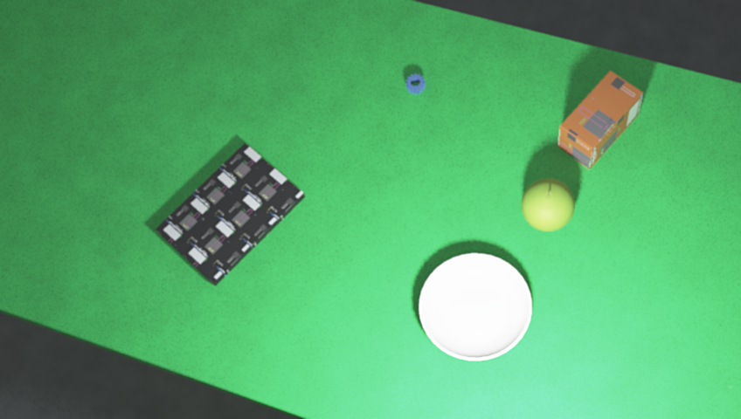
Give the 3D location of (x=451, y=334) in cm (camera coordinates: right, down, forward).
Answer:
(12.1, 18.7, 167.3)

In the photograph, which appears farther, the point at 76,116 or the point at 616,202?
the point at 76,116

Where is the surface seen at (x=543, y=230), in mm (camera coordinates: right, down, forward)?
(261, 31, 1693)

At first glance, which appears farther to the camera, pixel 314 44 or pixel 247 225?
pixel 314 44

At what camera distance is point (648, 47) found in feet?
8.841

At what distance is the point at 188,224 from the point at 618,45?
52.99 inches

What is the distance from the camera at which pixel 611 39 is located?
2715 millimetres

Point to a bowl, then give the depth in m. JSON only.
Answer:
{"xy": [475, 306], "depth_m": 1.689}

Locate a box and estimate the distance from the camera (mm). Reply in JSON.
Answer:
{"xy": [599, 120], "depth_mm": 1706}

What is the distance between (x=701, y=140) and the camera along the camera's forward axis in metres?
1.756

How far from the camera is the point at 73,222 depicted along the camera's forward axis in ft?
5.998

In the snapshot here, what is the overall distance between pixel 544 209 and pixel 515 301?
14.5cm

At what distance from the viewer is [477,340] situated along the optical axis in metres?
1.668

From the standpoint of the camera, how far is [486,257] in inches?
66.27

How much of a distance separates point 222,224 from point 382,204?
256 millimetres

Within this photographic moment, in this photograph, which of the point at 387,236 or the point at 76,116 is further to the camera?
the point at 76,116

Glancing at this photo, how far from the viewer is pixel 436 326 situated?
1.671 metres

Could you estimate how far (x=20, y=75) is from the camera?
1.952 metres

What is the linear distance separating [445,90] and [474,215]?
0.748 feet
